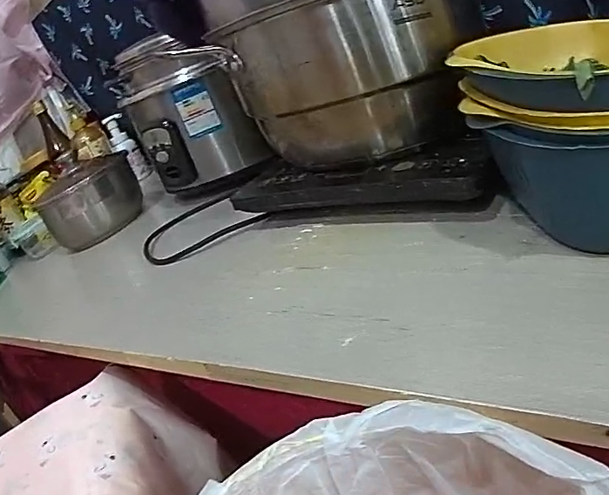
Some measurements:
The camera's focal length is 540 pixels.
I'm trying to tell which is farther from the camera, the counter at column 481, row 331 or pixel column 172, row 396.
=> Pixel column 172, row 396.
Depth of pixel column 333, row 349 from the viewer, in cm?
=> 35.2 cm.
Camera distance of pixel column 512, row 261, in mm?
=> 377 mm.
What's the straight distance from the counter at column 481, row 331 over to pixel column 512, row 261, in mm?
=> 84 mm.
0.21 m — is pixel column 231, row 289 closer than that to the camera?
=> No.
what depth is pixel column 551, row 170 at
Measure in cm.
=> 33.0 cm.
